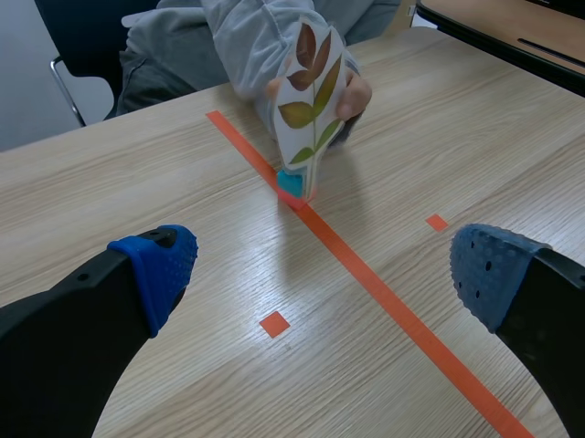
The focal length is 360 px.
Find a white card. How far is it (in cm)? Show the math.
Pixel: (307, 123)
Edges: (290, 173), (335, 30)
Apparent size = √((335 - 290)² + (173 - 30)²) = 150 px
Physical size ≈ 12.0 cm
Depth = focal length × physical size / apparent size = 360 × 12.0 / 150 = 28.8 cm
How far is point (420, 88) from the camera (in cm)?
59.4
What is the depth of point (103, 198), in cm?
41.3
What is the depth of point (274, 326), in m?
0.319
